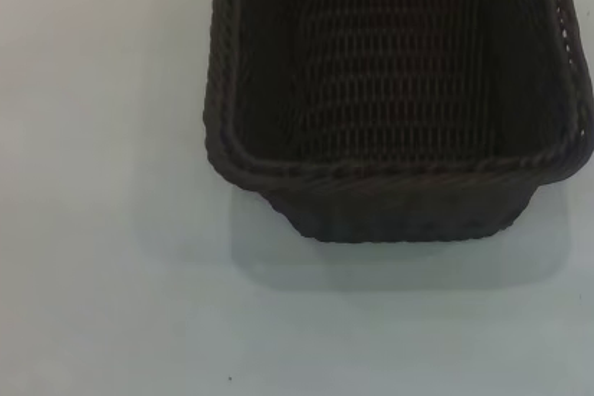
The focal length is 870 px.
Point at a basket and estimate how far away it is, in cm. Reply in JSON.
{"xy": [400, 91], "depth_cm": 56.8}
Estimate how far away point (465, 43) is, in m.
0.592
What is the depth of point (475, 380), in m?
0.469
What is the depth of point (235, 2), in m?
0.467
